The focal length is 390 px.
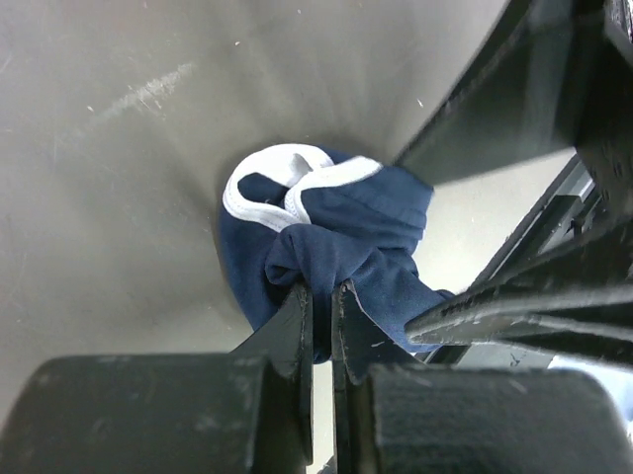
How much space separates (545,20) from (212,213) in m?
0.12

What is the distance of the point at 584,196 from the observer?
1.072 feet

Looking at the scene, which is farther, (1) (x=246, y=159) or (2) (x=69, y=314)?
(1) (x=246, y=159)

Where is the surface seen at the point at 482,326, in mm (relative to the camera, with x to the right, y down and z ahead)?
(50, 28, 120)

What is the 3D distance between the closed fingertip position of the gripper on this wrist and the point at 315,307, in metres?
0.04

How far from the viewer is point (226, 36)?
0.12 meters

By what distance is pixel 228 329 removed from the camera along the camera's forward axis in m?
0.14

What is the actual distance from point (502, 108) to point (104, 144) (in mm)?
131

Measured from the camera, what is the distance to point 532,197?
0.906 feet

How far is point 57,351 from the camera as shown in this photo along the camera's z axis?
0.11 m

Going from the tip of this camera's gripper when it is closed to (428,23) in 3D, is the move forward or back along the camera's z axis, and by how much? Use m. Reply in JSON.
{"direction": "forward", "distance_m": 0.028}

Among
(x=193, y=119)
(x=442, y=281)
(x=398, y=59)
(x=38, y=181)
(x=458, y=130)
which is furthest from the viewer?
(x=442, y=281)

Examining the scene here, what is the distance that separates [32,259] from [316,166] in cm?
9.3

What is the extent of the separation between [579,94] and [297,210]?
0.355 ft

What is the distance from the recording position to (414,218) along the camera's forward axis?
174mm

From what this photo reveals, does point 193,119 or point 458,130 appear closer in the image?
point 193,119

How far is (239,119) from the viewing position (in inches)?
5.18

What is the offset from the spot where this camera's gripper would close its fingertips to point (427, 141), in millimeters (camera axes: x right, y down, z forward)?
(40, -56, 0)

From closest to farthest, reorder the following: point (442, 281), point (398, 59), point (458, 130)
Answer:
point (458, 130)
point (398, 59)
point (442, 281)

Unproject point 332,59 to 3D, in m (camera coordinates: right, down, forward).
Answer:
(0.004, -0.069, 0.149)

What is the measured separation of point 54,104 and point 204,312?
0.254 feet

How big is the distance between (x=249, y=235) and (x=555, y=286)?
0.305 ft

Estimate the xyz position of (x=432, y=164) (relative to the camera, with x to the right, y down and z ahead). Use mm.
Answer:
(46, -30, 159)

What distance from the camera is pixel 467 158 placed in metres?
0.16

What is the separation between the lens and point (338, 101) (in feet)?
0.51

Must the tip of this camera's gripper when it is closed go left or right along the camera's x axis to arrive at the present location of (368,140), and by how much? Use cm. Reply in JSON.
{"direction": "right", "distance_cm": 2.0}

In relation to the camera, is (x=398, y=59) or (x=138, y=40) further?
(x=398, y=59)
